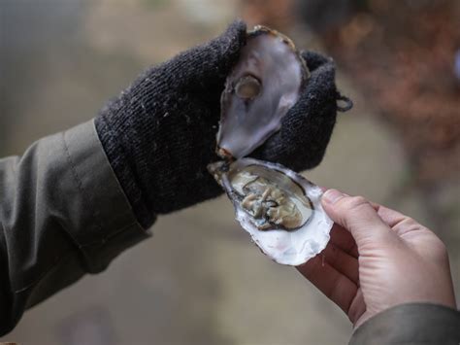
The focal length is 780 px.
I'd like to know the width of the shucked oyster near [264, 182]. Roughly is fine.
8 cm
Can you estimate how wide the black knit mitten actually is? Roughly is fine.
10 cm
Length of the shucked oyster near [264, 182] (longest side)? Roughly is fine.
17 cm
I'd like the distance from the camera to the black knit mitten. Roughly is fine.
57 cm
